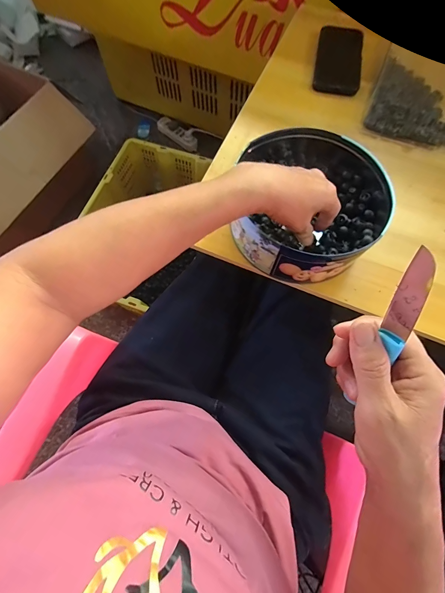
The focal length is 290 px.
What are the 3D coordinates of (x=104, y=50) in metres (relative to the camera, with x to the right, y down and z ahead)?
(-0.422, -0.876, 1.040)

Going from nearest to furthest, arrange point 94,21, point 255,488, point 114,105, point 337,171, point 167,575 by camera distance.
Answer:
1. point 167,575
2. point 255,488
3. point 337,171
4. point 94,21
5. point 114,105

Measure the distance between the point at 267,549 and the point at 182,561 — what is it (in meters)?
0.138

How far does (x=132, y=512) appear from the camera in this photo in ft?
0.684

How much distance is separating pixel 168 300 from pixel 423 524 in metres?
0.431

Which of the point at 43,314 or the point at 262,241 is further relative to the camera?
the point at 262,241

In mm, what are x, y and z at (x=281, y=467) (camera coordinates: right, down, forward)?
(81, 236, 401)

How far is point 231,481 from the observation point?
1.074 feet

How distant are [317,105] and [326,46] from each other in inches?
5.33

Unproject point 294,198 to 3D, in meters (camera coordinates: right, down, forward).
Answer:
(0.071, -0.096, 0.286)

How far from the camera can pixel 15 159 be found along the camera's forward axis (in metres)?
0.810

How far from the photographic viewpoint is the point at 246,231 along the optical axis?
35.7cm

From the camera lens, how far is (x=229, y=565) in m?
0.213

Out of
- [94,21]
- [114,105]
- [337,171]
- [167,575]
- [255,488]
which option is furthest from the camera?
[114,105]

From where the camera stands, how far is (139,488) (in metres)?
0.228

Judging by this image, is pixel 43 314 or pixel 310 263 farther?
pixel 310 263

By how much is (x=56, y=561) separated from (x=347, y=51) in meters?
0.761

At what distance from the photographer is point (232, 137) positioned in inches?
18.73

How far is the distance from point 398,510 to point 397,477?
0.027 m

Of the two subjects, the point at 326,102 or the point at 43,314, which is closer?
the point at 43,314

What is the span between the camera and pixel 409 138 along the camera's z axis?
0.464 m

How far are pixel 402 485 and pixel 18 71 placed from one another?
1.295 m

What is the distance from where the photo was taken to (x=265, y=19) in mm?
683
